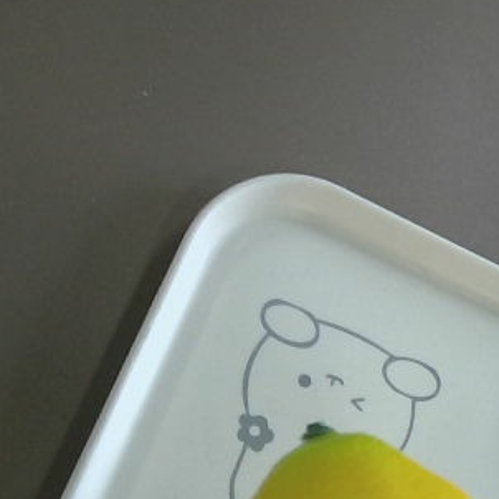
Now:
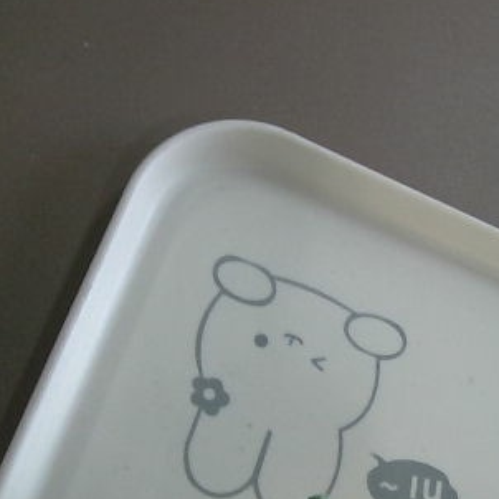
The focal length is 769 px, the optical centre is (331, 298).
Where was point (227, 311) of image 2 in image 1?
[273, 352]
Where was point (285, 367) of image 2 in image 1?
[326, 406]
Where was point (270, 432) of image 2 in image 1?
hidden
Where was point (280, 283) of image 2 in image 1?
[323, 326]
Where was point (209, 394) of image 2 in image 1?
[254, 431]
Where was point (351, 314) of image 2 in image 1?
[389, 357]
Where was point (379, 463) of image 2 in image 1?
out of view
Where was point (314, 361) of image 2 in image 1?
[354, 401]
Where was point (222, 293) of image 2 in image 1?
[268, 335]
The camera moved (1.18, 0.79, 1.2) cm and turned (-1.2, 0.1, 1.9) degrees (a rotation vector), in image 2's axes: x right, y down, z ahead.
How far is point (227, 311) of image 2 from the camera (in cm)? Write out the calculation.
Same point in image 1: (273, 352)
Lens distortion: small
With the camera's turn undone = (273, 352) rotated by (1.2, -0.1, -1.9) degrees = (273, 338)
Disparity in x = 273 - 227 = 46 px
Pixels from centre = 273 - 331 = -58 px
Depth = (focal length * move right - pixels from centre * move ahead) / disparity = (769 * 1.18 - (-58) * 1.2) / 46 = (907.42 - (-69.6)) / 46 = 977.02 / 46 = 21.2 cm
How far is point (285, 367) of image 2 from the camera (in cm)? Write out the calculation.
Same point in image 1: (326, 406)
Lens distortion: small
With the camera's turn undone = (326, 406) rotated by (1.2, -0.1, -1.9) degrees = (328, 390)
Disparity in x = 328 - 285 = 43 px
Pixels from centre = 328 - 331 = -3 px
Depth = (focal length * move right - pixels from centre * move ahead) / disparity = (769 * 1.18 - (-3) * 1.2) / 43 = (907.42 - (-3.6)) / 43 = 911.02 / 43 = 21.2 cm
